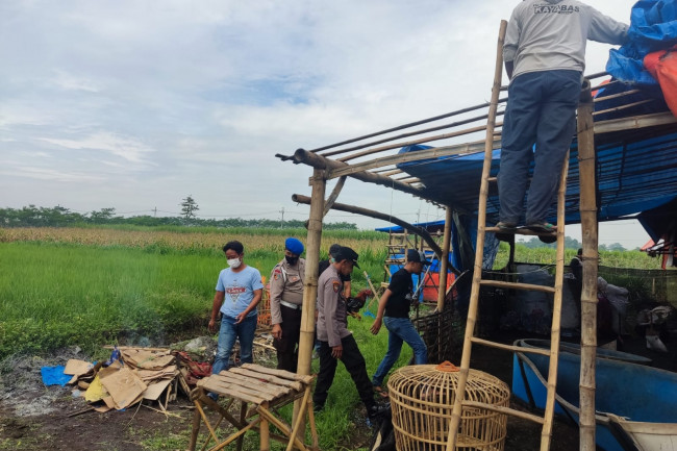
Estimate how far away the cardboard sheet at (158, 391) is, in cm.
471.9
